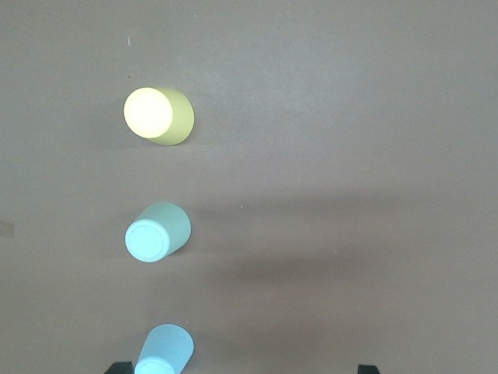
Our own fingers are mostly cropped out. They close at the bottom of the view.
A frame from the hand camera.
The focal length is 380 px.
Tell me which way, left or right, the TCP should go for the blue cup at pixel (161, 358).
My answer: left.
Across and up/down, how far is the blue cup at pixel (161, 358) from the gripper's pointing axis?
Shift 0.140 m to the left and 0.149 m down.
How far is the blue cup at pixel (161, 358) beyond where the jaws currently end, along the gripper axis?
0.340 m or so.
